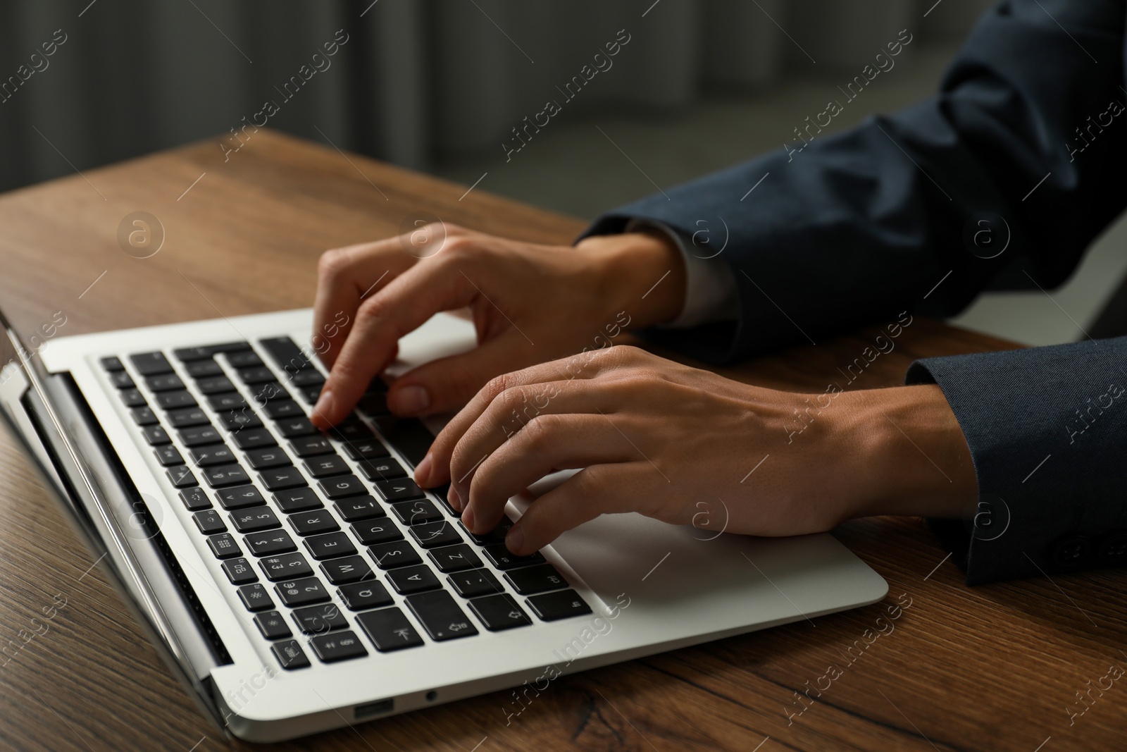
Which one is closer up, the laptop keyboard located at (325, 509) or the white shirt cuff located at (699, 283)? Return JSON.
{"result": "laptop keyboard"}
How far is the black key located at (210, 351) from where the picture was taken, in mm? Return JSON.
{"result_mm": 728}
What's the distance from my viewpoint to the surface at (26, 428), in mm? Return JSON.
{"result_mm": 547}
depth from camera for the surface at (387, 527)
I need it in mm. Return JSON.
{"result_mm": 598}
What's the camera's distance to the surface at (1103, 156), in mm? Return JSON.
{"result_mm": 865}
